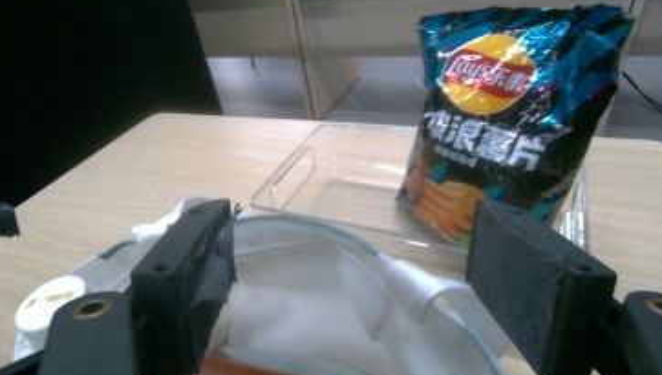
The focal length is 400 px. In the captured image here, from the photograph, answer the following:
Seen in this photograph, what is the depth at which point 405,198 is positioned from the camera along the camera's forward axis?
38.8 centimetres

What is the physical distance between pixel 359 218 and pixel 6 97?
3.902ft

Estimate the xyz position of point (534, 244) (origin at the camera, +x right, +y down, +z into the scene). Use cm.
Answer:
(3.8, 1.1, 7.6)

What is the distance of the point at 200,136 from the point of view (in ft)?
2.12

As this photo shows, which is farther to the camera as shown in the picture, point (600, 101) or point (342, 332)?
point (342, 332)

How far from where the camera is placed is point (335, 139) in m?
0.57

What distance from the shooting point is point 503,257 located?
0.09 meters

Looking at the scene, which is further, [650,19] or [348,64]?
[348,64]

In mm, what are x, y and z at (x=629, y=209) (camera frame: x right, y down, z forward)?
(286, 21, 390)

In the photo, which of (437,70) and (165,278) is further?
(437,70)

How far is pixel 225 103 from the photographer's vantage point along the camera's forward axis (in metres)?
2.33

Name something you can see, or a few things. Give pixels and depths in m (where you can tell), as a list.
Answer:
- chips bag (503, 116): 0.286 m
- clear tray (339, 185)

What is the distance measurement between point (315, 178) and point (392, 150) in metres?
0.11

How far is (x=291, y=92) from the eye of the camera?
2318 mm

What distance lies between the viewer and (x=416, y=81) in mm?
2175

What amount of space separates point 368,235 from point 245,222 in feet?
0.69

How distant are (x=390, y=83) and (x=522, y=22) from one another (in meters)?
1.97

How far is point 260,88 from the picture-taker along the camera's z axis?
2411 millimetres
